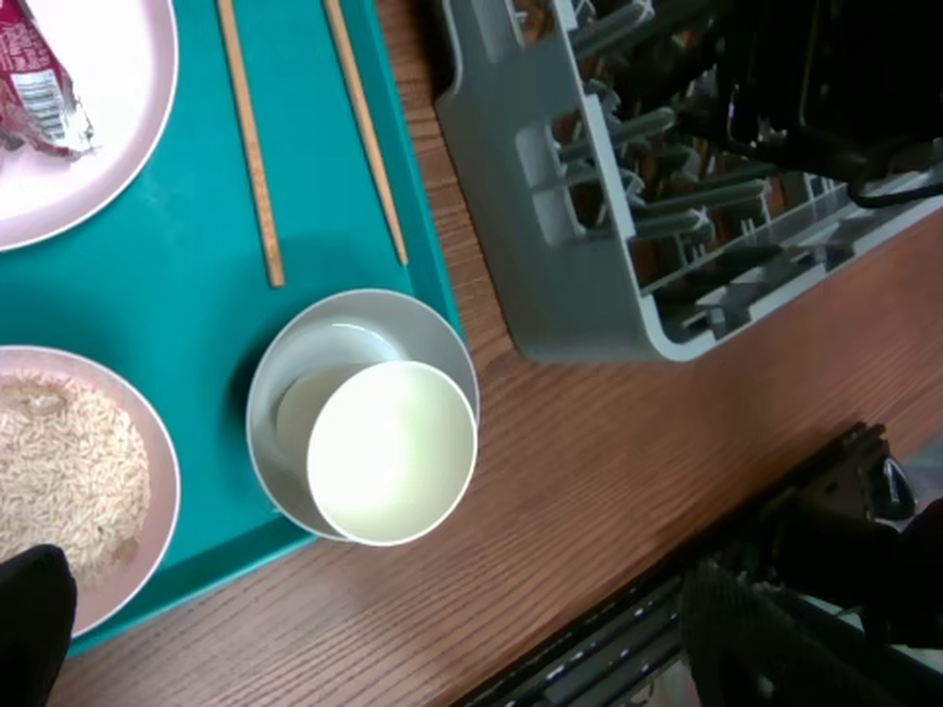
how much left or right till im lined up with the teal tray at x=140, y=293 4.5 inches to the left
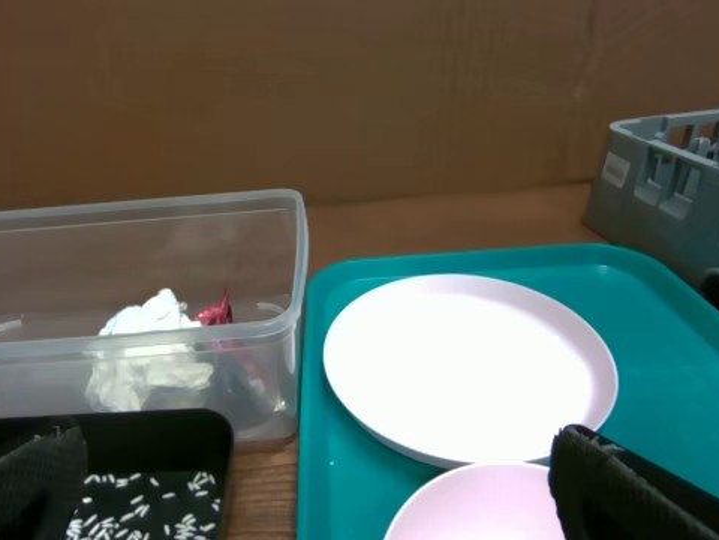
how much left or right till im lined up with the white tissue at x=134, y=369 3.8 inches to the left
